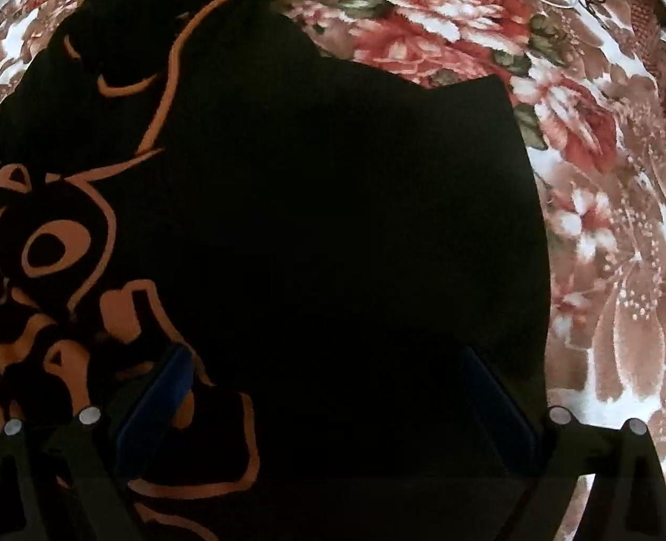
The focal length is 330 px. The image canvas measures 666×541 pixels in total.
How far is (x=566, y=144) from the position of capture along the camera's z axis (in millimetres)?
194

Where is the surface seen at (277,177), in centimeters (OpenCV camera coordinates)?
(-2.5, -4.2, 14.0)

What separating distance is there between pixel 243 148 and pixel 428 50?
184 mm

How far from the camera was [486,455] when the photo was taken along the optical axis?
0.361 ft

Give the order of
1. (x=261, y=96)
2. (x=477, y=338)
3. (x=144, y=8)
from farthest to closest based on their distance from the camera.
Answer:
(x=144, y=8), (x=261, y=96), (x=477, y=338)

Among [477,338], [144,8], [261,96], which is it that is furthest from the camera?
[144,8]

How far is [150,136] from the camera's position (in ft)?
0.48

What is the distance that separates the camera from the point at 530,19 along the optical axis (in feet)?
0.75

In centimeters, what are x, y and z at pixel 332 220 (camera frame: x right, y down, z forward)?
(0.0, -2.1, 13.4)

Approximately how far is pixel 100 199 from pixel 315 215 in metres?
0.10

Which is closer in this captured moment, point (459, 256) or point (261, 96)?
point (459, 256)

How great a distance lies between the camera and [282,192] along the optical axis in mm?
138

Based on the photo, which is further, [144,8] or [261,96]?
[144,8]

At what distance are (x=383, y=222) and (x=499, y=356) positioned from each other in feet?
0.25

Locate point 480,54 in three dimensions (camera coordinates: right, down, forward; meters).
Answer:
(0.131, -0.189, 0.217)

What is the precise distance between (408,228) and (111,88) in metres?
0.23

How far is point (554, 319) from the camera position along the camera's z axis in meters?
0.16

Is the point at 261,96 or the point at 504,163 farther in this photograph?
the point at 261,96

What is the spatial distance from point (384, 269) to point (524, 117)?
18.7 centimetres

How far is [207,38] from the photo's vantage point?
6.31 inches

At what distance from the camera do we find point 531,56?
0.22 meters

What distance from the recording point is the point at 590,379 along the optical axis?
5.78 inches

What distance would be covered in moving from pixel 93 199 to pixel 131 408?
106 mm
